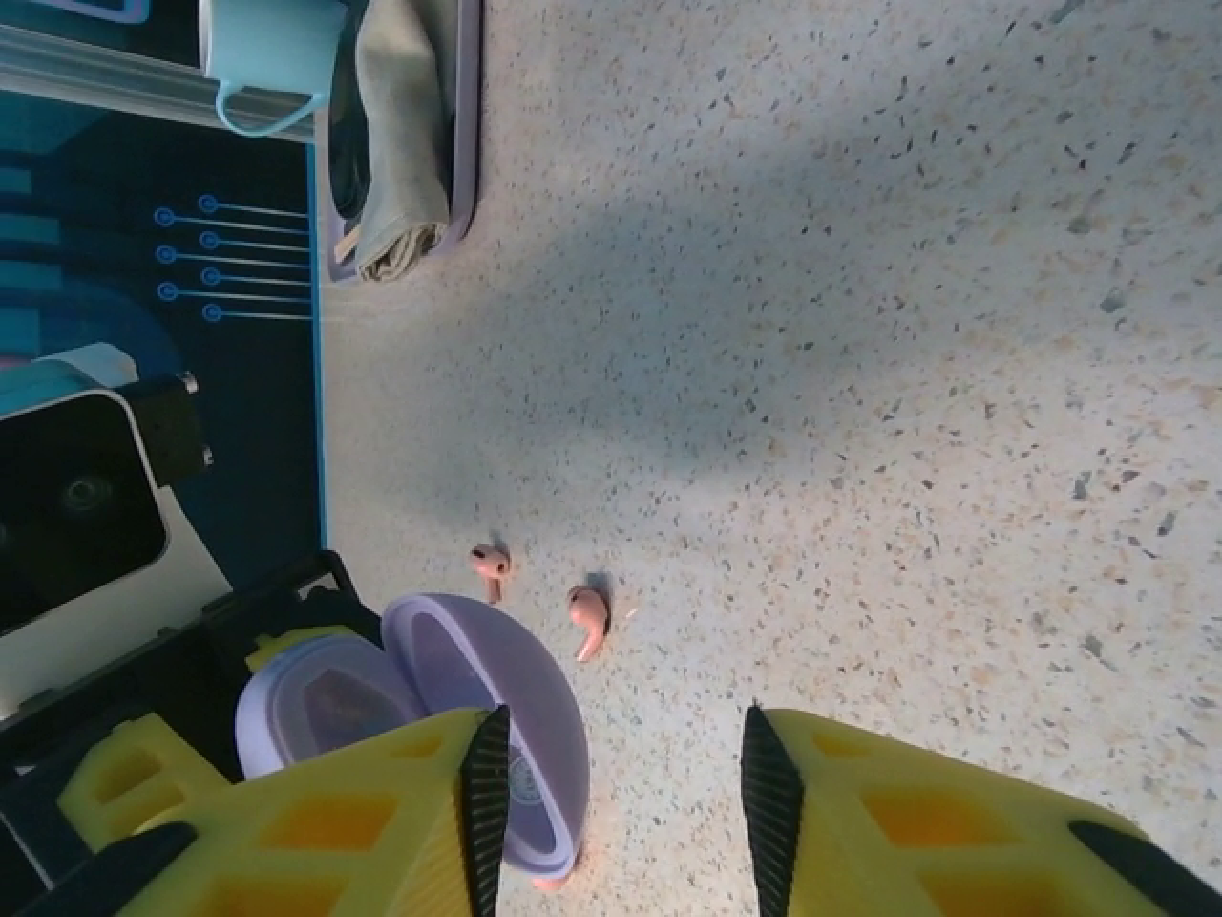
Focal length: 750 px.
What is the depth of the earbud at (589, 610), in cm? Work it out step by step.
Actual size ≈ 2.7 cm
Edge pixels: (585, 587), (596, 651)
Size in the image = sqrt((596 - 585)^2 + (651 - 587)^2) = 65 px
Depth = focal length * actual size / size in the image = 750 * 2.7 / 65 = 31.2 cm
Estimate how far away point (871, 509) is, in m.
0.19
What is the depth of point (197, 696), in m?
0.16
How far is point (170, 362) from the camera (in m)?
0.74
